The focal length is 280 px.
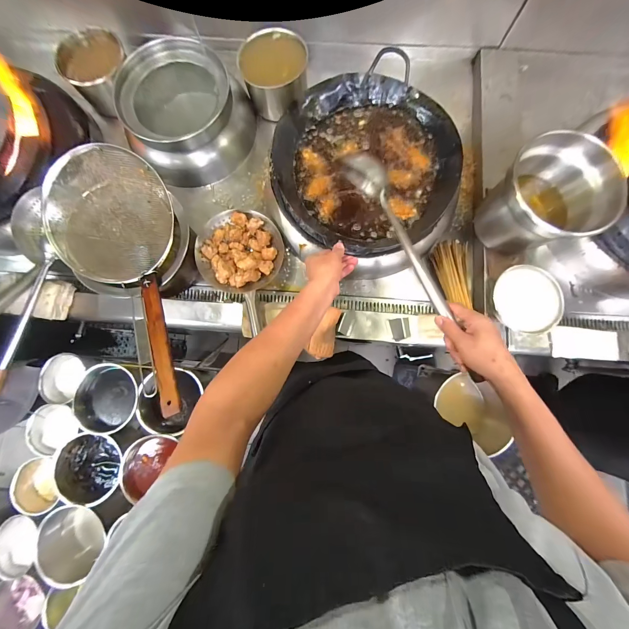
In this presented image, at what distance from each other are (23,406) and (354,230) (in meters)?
1.01

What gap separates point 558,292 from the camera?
65.5cm

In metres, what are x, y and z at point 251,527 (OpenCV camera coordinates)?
(-0.045, 0.153, 0.198)

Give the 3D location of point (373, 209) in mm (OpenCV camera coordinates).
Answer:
(141, -250, 656)

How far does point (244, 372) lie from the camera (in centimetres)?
36.2

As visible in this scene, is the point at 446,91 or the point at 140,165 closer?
the point at 140,165

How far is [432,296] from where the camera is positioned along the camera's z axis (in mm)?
486

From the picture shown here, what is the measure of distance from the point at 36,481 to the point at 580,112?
1.79m

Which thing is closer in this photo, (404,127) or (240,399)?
(240,399)

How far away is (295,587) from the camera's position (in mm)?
149

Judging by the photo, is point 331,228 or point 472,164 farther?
point 472,164

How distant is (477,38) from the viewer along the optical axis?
821 millimetres

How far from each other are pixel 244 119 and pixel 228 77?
0.10m

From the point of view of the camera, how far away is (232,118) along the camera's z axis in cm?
80.1

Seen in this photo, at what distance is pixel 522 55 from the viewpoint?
827 millimetres

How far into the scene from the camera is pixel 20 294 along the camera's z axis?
0.70 metres

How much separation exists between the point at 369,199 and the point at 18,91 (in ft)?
2.91

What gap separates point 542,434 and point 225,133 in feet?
3.27

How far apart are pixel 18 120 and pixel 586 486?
130.6cm

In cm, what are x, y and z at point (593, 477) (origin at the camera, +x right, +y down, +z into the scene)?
(34.3, 20.1, 33.9)

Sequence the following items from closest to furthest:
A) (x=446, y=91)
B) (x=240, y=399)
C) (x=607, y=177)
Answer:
1. (x=240, y=399)
2. (x=607, y=177)
3. (x=446, y=91)

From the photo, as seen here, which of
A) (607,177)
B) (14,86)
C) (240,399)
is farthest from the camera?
(14,86)

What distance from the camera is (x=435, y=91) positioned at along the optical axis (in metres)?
0.94
